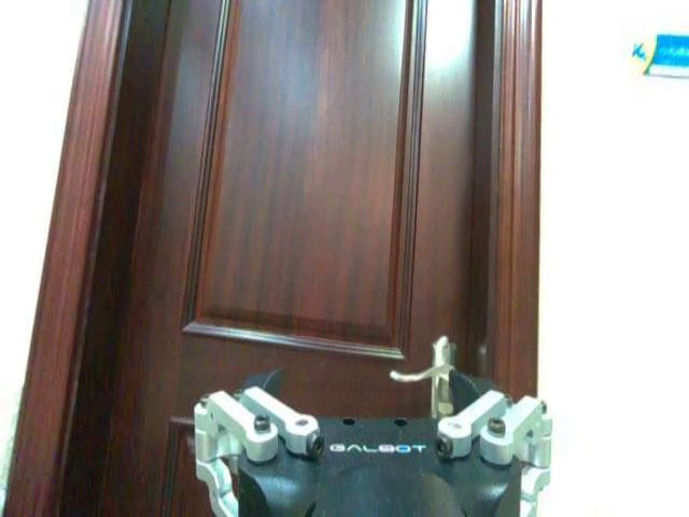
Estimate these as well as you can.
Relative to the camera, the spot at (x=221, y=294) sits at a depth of 700 millimetres.
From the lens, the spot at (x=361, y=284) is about 700 millimetres away.
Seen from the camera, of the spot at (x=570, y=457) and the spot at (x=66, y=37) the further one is the spot at (x=66, y=37).
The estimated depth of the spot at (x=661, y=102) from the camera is 617 millimetres.
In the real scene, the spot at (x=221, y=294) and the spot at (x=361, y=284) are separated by 278 millimetres, point to point.
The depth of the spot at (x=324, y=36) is 759 millimetres.
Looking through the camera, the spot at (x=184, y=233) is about 712 millimetres away.
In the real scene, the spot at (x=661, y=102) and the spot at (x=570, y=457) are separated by 487 millimetres, point to point.
